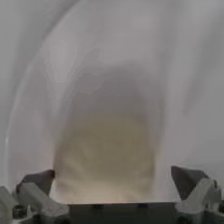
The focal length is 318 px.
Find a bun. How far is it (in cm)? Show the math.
Pixel: (106, 156)
Endpoints: (56, 158), (155, 158)
Size in the image = 155 - 56 = 99 px
True size ≈ 8.2 cm
Depth = focal length × true size / size in the image = 318 × 8.2 / 99 = 26.3 cm
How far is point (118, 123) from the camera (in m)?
0.259
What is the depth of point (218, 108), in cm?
26.6
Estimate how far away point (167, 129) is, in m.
0.264
